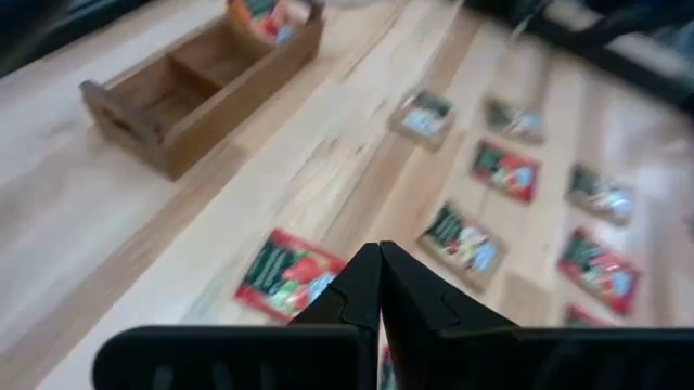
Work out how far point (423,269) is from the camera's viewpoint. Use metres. Around 0.085 m.
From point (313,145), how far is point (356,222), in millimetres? They're about 93 mm apart.
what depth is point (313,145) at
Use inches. Roughly 14.1 in from the viewpoint.
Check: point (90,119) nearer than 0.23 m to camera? nope
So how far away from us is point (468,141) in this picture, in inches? About 16.3 in.
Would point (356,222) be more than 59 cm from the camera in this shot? nope
